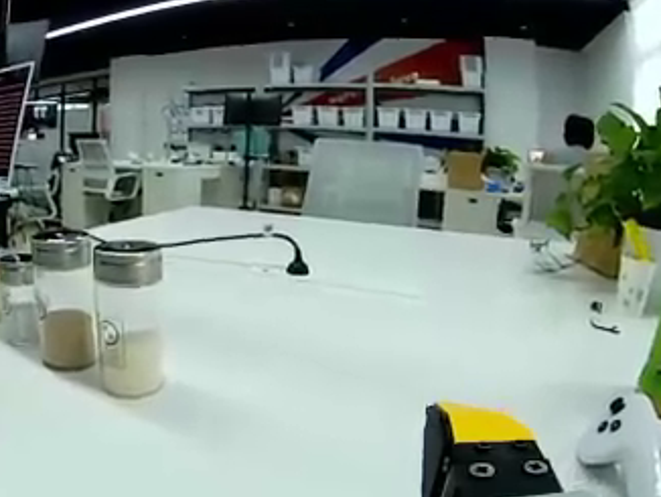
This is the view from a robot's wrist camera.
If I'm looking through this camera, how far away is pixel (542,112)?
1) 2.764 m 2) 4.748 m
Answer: 2) 4.748 m
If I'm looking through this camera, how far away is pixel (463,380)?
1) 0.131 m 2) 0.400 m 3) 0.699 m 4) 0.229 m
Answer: 2) 0.400 m
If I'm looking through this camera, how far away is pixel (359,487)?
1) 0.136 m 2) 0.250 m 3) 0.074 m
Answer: 2) 0.250 m
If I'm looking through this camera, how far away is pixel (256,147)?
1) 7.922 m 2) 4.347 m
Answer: 2) 4.347 m
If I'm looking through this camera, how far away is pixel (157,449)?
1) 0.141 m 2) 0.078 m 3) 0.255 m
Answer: 3) 0.255 m
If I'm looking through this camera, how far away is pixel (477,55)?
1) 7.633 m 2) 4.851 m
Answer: 2) 4.851 m
